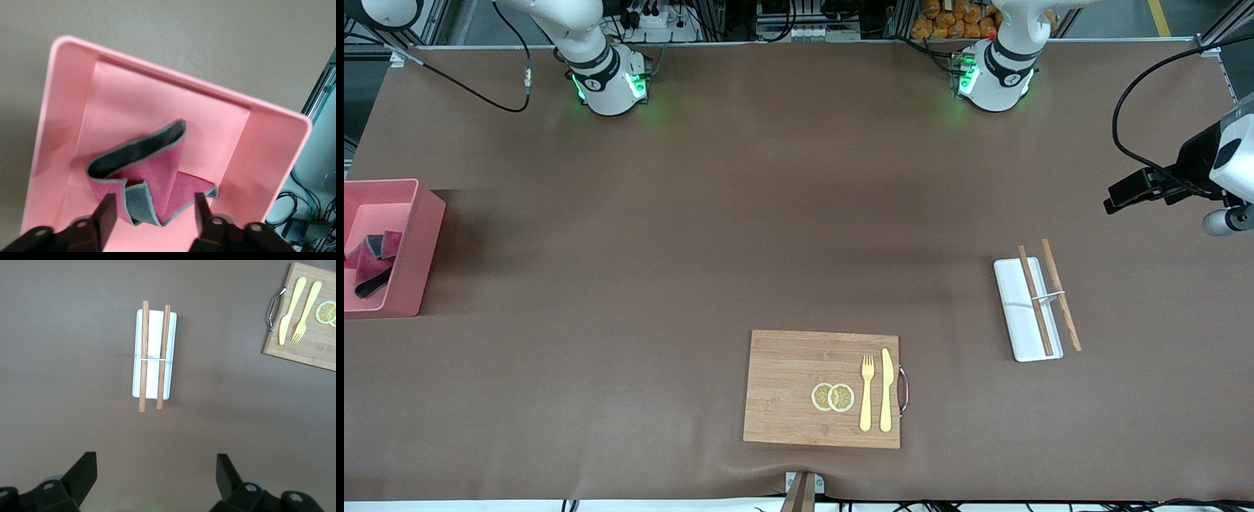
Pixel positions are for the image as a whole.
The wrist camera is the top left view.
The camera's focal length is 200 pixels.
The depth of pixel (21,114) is 25.9 cm.
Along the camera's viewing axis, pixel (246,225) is 10.8 cm out.
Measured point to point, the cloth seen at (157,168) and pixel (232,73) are 16.2 cm apart.
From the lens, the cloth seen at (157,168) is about 27.2 cm away.
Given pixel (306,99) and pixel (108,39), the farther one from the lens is pixel (306,99).
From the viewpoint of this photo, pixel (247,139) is 28.2 cm away.
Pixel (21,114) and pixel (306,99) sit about 39.2 cm from each other.
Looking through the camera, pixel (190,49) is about 25.9 cm away.
